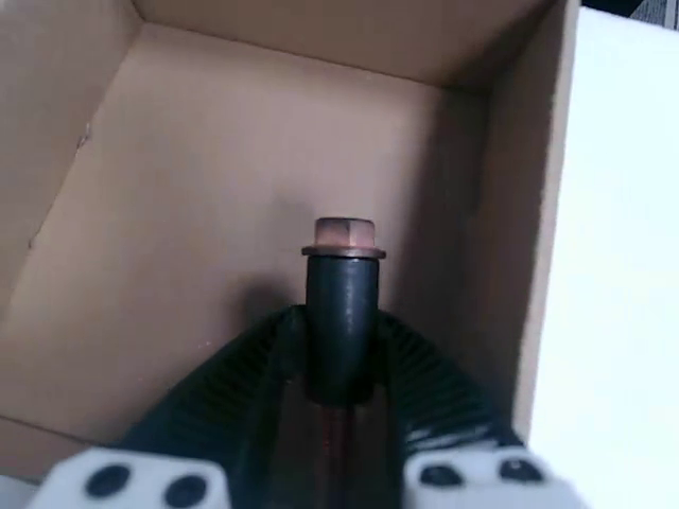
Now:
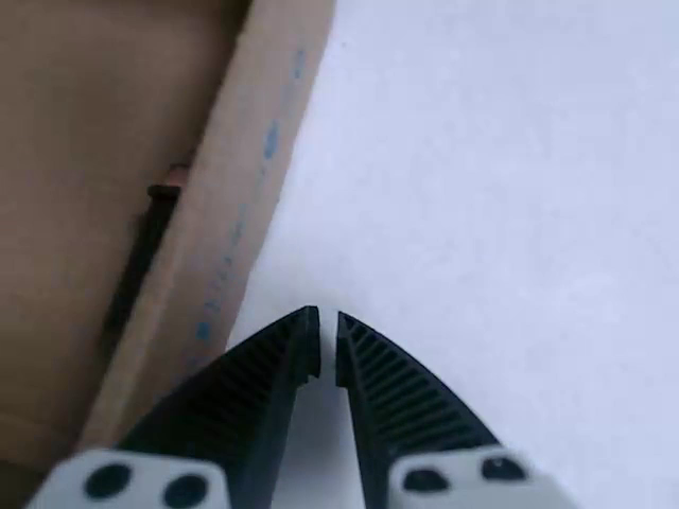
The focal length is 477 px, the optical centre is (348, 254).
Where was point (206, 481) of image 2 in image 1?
on the gripper
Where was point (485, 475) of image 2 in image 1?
on the gripper
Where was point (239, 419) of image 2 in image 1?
on the gripper
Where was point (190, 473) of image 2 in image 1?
on the gripper
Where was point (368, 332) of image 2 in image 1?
on the gripper
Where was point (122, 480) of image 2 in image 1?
on the gripper
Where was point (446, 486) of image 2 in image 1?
on the gripper
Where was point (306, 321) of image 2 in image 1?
on the gripper
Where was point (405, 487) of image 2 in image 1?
on the gripper
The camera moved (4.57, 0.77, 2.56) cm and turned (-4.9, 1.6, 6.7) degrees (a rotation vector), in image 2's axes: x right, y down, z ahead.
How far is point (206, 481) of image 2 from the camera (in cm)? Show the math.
Same point in image 1: it moves with the camera, so can't triangulate
Estimated depth ≈ 7.4 cm
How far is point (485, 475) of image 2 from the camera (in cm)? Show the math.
Same point in image 1: it moves with the camera, so can't triangulate
Estimated depth ≈ 7.6 cm
